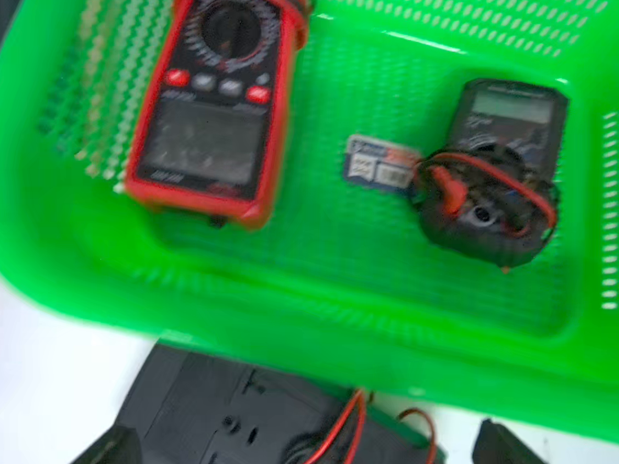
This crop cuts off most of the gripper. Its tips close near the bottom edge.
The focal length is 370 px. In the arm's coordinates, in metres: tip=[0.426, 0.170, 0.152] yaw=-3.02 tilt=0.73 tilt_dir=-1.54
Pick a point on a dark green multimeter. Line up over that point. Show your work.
Dark green multimeter: at (232, 435)
Spot straight below the gripper: (288, 388)
Offset right in the picture ≈ -0.029 m
Offset up in the picture ≈ -0.022 m
Picture right, in the arm's axes = (cos(yaw), sin(yaw)) = (cos(-3.02), sin(-3.02)) = (-0.993, -0.121)
Picture up, in the arm's axes = (-sin(yaw), cos(yaw)) = (0.121, -0.993)
Move = offset right * picture right + offset up * picture up = -0.029 * (-0.993, -0.121) + (-0.022) * (0.121, -0.993) = (0.026, 0.025) m
Goal = tip + move = (0.426, 0.170) + (0.026, 0.025) = (0.452, 0.195) m
Length of the move = sqrt(0.026^2 + 0.025^2) = 0.036 m
Lined up to begin with (within 0.02 m)? 0.036 >= 0.02, so no
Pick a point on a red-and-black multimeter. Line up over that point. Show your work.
Red-and-black multimeter: at (215, 111)
Spot straight below the gripper: (288, 388)
Offset right in the picture ≈ -0.045 m
Offset up in the picture ≈ 0.136 m
Picture right, in the arm's axes = (cos(yaw), sin(yaw)) = (cos(-3.02), sin(-3.02)) = (-0.993, -0.121)
Picture up, in the arm's axes = (-sin(yaw), cos(yaw)) = (0.121, -0.993)
Move = offset right * picture right + offset up * picture up = -0.045 * (-0.993, -0.121) + 0.136 * (0.121, -0.993) = (0.061, -0.130) m
Goal = tip + move = (0.426, 0.170) + (0.061, -0.130) = (0.487, 0.040) m
Length of the move = sqrt(0.061^2 + (-0.130)^2) = 0.144 m
Lined up to begin with (within 0.02 m)? 0.144 >= 0.02, so no
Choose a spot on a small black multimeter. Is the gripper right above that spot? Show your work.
Small black multimeter: at (494, 161)
Spot straight below the gripper: (288, 388)
Offset right in the picture ≈ 0.113 m
Offset up in the picture ≈ 0.116 m
Picture right, in the arm's axes = (cos(yaw), sin(yaw)) = (cos(-3.02), sin(-3.02)) = (-0.993, -0.121)
Picture up, in the arm's axes = (-sin(yaw), cos(yaw)) = (0.121, -0.993)
Move = offset right * picture right + offset up * picture up = 0.113 * (-0.993, -0.121) + 0.116 * (0.121, -0.993) = (-0.098, -0.129) m
Goal = tip + move = (0.426, 0.170) + (-0.098, -0.129) = (0.328, 0.041) m
Length of the move = sqrt((-0.098)^2 + (-0.129)^2) = 0.162 m
Lined up (within 0.02 m)? 0.162 >= 0.02, so no
